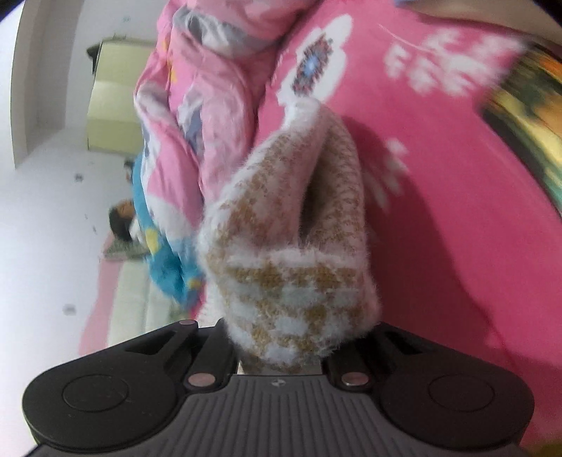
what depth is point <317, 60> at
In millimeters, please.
362 millimeters

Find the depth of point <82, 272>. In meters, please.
1.198 meters

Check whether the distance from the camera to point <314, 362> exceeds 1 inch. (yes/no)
yes

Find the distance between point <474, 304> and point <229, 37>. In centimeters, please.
64.1 centimeters

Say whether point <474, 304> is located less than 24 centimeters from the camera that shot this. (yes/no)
yes

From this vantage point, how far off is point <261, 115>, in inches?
22.3 inches

